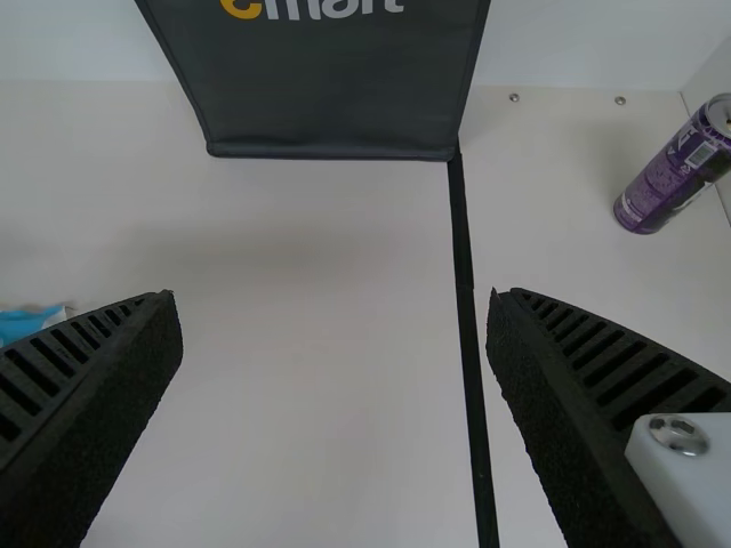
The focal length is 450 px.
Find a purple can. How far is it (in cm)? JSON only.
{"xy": [693, 160], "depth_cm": 39.7}
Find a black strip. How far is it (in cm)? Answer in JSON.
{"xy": [483, 480], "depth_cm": 39.5}
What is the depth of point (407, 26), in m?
0.395
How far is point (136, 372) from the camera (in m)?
0.090
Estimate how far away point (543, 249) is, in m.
0.494
